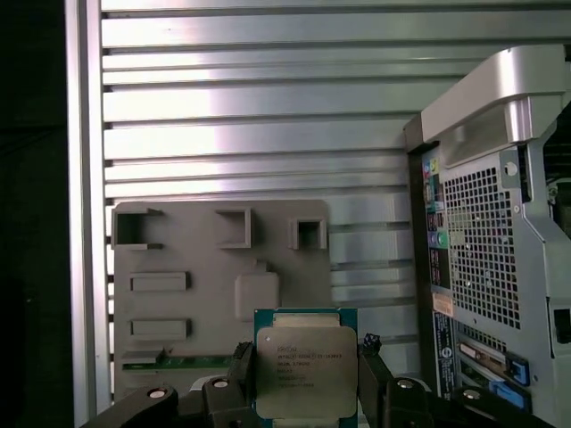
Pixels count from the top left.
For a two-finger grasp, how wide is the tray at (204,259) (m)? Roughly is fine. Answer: About 0.16 metres, judging by the image.
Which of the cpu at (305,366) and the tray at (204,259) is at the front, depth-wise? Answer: The cpu.
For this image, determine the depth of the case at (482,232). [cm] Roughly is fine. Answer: Close to 27 centimetres.
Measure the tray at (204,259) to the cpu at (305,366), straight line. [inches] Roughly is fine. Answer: roughly 9 inches
